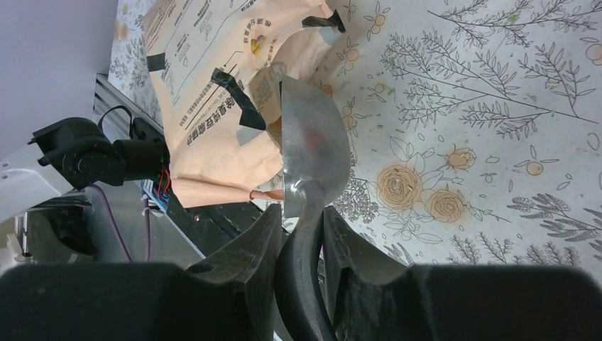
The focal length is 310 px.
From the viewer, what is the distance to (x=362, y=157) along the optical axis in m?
0.29

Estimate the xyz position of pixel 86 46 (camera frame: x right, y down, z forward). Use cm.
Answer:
(-43.1, -25.3, 60.2)

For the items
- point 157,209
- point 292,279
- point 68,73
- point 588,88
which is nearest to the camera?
point 292,279

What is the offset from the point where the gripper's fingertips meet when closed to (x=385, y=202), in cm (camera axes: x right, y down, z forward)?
(7.4, 0.7, 12.6)

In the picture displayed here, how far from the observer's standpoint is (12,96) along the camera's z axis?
1.837 ft

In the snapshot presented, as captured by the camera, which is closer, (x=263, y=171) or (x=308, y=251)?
(x=308, y=251)

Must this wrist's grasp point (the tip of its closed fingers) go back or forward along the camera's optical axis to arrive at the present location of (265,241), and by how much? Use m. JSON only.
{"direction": "back", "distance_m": 0.052}

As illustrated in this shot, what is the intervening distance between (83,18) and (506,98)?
709 millimetres

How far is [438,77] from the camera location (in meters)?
0.24

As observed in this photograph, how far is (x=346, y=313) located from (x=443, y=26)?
24.2cm

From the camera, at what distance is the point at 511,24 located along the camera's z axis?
8.29 inches

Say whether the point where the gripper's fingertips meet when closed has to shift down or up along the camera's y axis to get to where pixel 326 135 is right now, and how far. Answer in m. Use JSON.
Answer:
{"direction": "up", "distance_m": 0.040}

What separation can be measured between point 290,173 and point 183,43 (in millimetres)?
240

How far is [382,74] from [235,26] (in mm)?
134

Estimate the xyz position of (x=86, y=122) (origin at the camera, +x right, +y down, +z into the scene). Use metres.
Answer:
(-0.289, -0.068, 0.404)

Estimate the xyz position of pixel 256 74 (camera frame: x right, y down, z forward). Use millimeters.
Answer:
(-41, -85, 262)

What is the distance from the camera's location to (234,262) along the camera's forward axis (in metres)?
0.08

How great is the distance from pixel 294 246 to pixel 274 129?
18.0 centimetres

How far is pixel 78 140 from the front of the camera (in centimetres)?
37.4

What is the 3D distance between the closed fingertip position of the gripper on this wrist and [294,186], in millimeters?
13

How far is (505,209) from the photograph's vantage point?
220mm

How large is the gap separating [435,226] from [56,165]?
42.2cm

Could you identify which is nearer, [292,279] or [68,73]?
[292,279]

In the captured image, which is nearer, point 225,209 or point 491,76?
point 491,76

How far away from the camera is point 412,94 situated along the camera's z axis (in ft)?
0.84

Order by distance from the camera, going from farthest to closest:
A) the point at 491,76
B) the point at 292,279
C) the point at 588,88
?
the point at 491,76, the point at 588,88, the point at 292,279

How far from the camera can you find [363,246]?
9.2 cm
